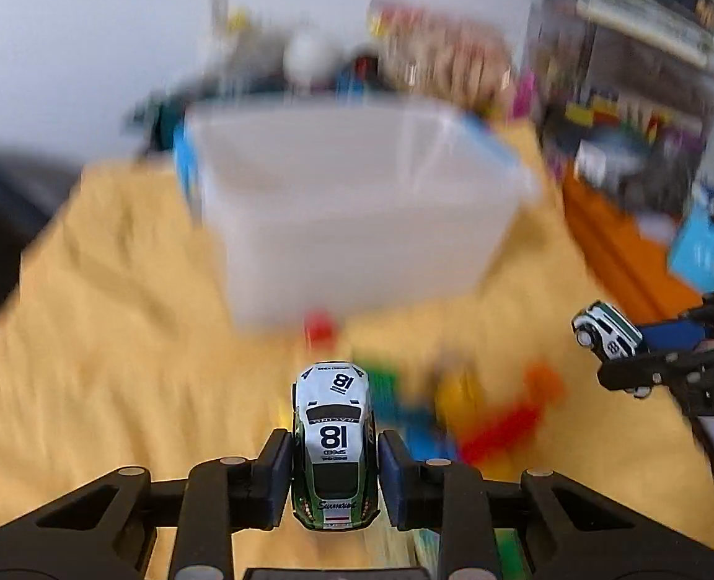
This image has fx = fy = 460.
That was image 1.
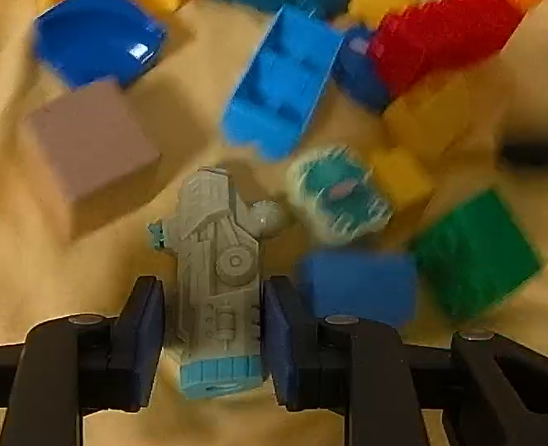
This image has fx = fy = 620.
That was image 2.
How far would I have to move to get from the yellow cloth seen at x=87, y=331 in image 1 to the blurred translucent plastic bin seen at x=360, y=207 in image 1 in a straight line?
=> 0.243m
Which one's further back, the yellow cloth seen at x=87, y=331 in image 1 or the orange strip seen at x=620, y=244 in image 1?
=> the orange strip
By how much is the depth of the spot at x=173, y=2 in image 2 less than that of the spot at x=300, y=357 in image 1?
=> 0.148m
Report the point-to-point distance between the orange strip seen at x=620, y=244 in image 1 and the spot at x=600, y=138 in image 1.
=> 0.208m
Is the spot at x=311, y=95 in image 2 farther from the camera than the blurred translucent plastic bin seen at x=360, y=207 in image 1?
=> no
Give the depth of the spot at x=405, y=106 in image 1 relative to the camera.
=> 0.458m
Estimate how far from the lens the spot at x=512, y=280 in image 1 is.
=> 0.482m
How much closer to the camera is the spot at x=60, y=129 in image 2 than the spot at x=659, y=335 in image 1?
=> 0.079m
